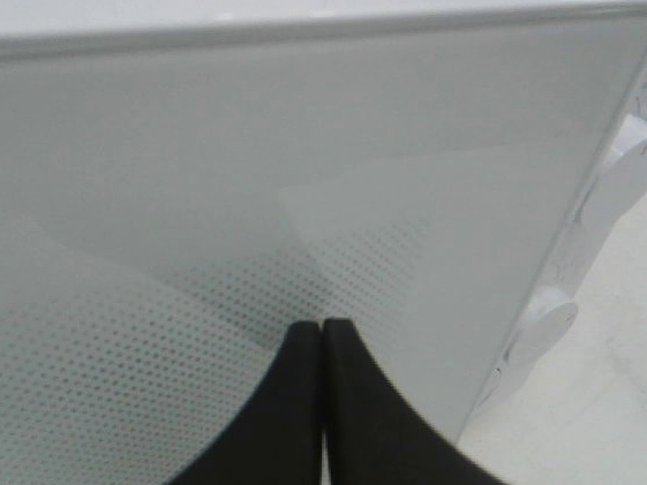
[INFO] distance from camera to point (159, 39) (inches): 3.1
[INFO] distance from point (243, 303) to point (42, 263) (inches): 1.5
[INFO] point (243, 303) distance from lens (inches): 4.6
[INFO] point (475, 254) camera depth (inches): 5.7
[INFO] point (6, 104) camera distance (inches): 3.0
